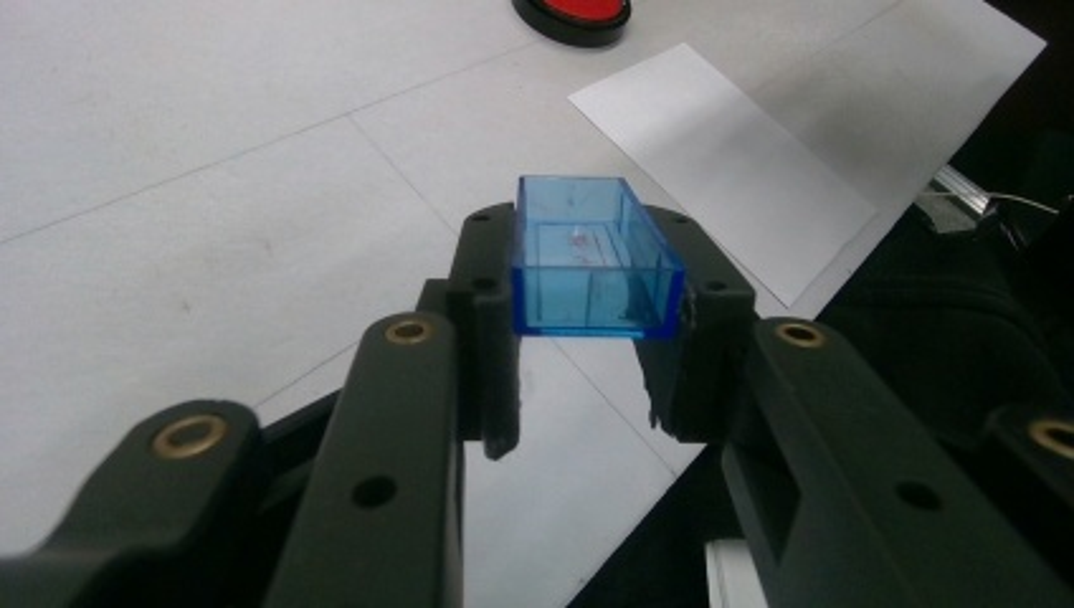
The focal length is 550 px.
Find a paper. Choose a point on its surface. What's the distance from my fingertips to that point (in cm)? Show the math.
Where the fingertips would meet: at (561, 280), depth ≈ 10.8 cm
Paper: at (771, 201), depth ≈ 28.1 cm
Ahead = object depth − fingertip depth = 28.1 − 10.8 = 17.3 cm
Right of the fingertips ≈ 11.5 cm
Down from the fingertips ≈ -4.8 cm
Straight-line distance = √(ahead² + right² + down²) = √(17.3² + 11.5² + (-4.8)²) = 21.3 cm
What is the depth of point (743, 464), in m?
0.08
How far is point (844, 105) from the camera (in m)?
0.35
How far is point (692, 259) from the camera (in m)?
0.10
